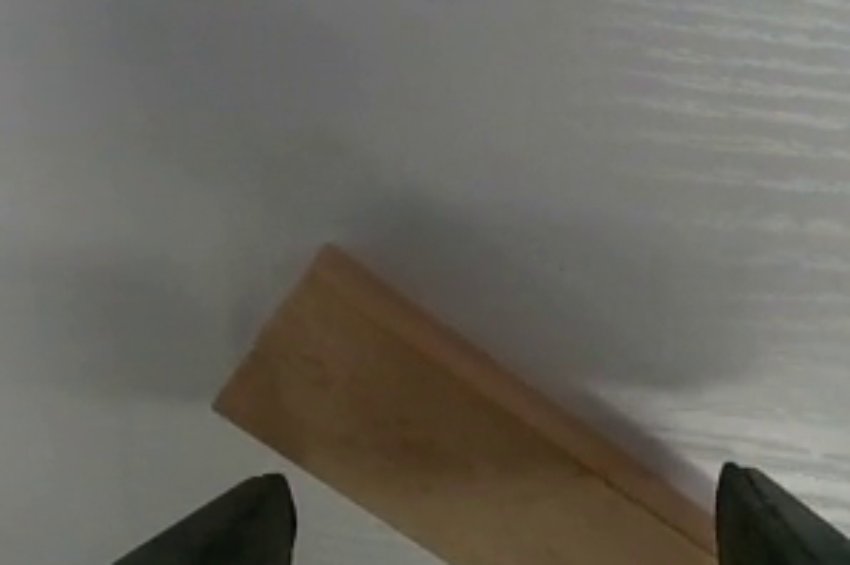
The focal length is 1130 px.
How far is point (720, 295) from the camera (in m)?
0.16
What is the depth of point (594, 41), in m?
0.15
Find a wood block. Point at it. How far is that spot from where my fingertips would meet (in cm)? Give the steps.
Where the fingertips would meet: pixel (502, 493), depth ≈ 14.9 cm
Wood block: pixel (360, 389), depth ≈ 15.3 cm
Forward = object depth − fingertip depth = 15.3 − 14.9 = 0.4 cm
Right of the fingertips ≈ -1.9 cm
Down from the fingertips ≈ -1.4 cm
Distance = √(forward² + right² + down²) = √(0.4² + (-1.9)² + (-1.4)²) = 2.4 cm
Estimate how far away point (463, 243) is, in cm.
15.8
